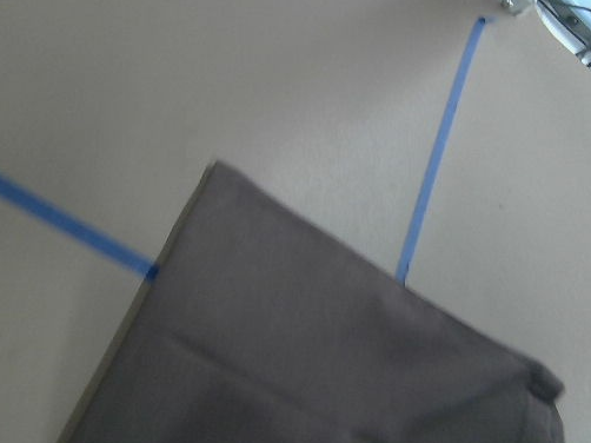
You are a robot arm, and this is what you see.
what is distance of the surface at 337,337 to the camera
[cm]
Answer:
35.3 centimeters
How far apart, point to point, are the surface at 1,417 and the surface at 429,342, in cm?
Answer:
26.9 centimeters
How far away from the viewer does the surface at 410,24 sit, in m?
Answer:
0.456 meters
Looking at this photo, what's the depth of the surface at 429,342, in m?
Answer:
0.389 meters
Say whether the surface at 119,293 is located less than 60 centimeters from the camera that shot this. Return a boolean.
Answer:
True
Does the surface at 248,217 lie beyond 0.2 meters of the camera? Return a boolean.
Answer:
True
